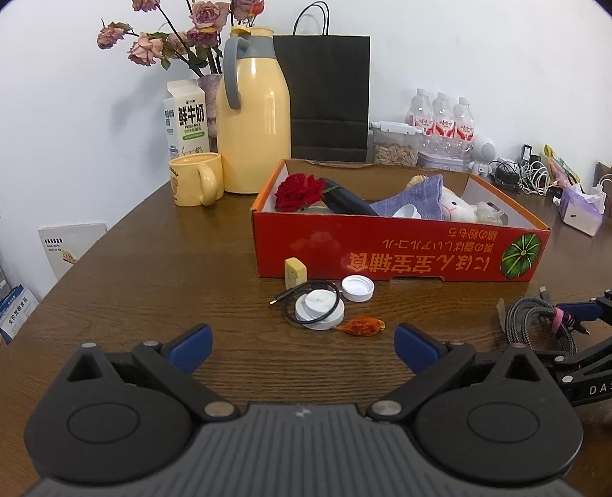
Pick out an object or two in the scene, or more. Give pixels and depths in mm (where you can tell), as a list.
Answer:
- tissue pack [581,206]
- red cardboard box [401,256]: 259 mm
- small yellow block [295,272]: 243 mm
- white lid [357,288]: 254 mm
- yellow mug [195,177]: 430 mm
- thin black cable [329,313]

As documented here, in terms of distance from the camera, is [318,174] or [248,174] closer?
[318,174]

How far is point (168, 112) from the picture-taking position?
0.49 metres

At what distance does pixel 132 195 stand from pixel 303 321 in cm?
79.5

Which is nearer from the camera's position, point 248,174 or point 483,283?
point 483,283

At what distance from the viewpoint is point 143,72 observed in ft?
1.89

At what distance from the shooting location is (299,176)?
0.31 m

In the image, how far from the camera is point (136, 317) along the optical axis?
229mm

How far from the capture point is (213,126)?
21.54 inches

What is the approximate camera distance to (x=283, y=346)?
0.21 metres

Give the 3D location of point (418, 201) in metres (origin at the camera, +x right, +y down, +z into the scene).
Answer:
(0.141, -0.067, 0.332)

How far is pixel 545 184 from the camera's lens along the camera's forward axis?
24.55 inches

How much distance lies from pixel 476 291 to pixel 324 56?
53.9 cm

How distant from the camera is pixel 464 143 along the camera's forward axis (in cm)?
63.5

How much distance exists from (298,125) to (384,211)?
326 millimetres

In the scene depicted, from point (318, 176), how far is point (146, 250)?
28.3cm

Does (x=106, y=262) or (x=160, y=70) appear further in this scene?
(x=160, y=70)

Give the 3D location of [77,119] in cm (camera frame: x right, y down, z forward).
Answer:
(-72.0, -43.3, 61.6)
